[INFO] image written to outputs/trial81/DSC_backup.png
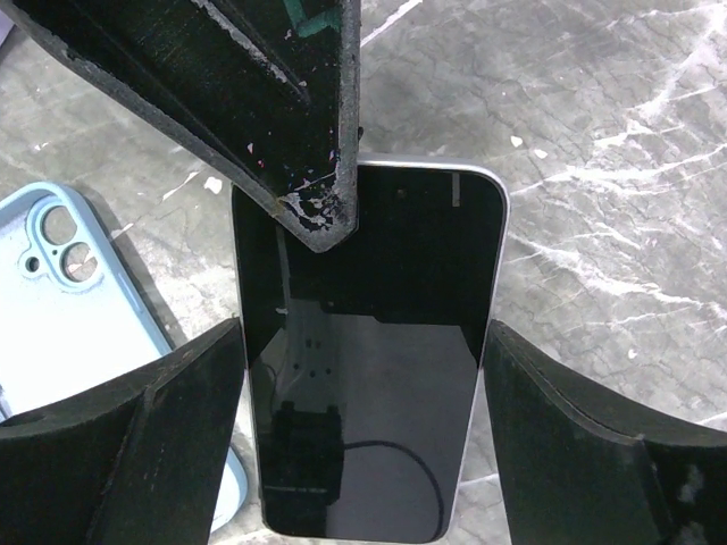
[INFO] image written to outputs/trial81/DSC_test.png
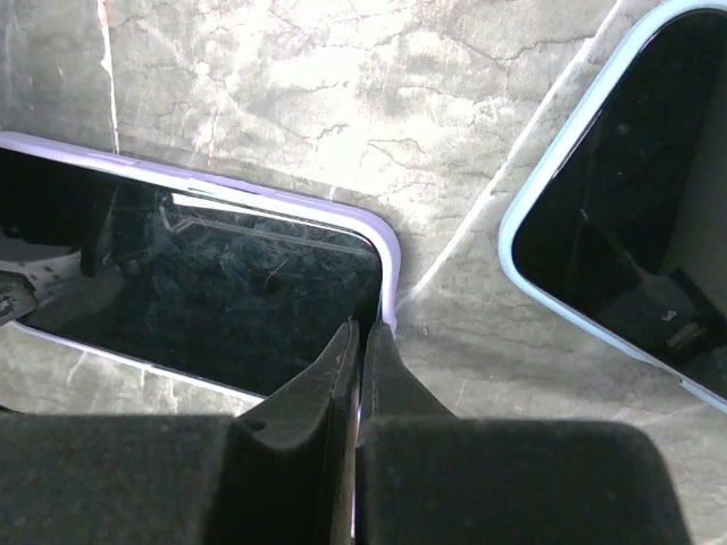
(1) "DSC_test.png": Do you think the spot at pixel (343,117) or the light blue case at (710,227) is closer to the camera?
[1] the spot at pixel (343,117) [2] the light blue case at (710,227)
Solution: 2
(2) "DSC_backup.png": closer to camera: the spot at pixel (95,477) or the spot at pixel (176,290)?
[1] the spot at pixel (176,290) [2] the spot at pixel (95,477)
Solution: 2
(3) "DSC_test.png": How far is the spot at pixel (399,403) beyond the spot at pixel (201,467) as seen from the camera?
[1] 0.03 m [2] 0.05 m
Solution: 2
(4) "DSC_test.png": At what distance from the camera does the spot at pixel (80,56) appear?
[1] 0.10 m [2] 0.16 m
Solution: 2
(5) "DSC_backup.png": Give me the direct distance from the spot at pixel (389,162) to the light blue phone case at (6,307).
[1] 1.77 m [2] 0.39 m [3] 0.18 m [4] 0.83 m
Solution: 3
